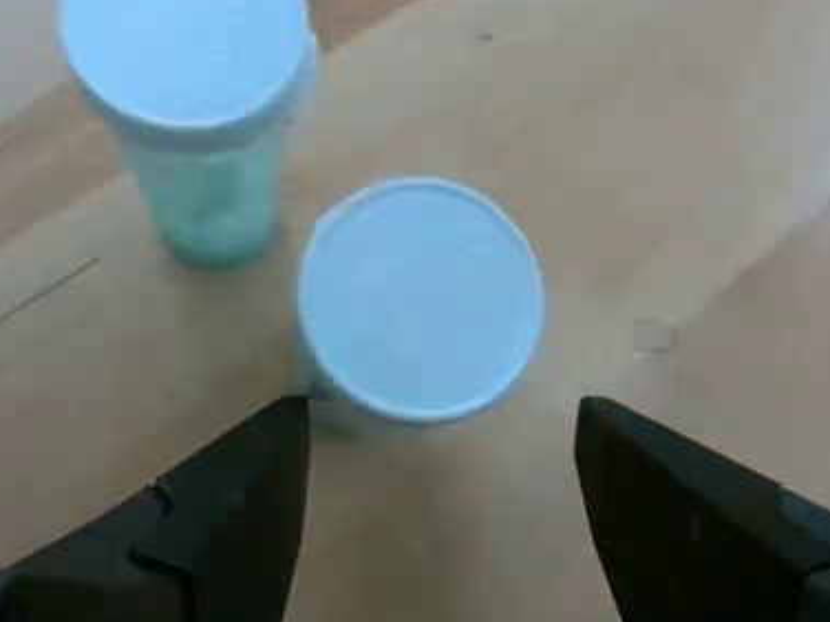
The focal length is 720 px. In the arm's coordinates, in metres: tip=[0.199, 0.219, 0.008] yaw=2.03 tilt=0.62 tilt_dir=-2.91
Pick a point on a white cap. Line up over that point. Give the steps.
White cap: at (182, 23)
Spot straight below the gripper: (427, 442)
Offset right in the image ~ -0.039 m
Offset up in the image ~ 0.039 m
Image right, in the arm's axes = (cos(yaw), sin(yaw)) = (cos(2.03), sin(2.03)) = (-0.443, 0.896)
Image up, in the arm's axes = (-sin(yaw), cos(yaw)) = (-0.896, -0.443)
Move = offset right * image right + offset up * image up = -0.039 * (-0.443, 0.896) + 0.039 * (-0.896, -0.443) = (-0.018, -0.052) m
Target = tip + move = (0.199, 0.219) + (-0.018, -0.052) = (0.181, 0.167) m
Distance to move = sqrt((-0.018)**2 + (-0.052)**2) = 0.055 m
Lined up before the move (within 0.02 m)? 0.055 >= 0.02, so no
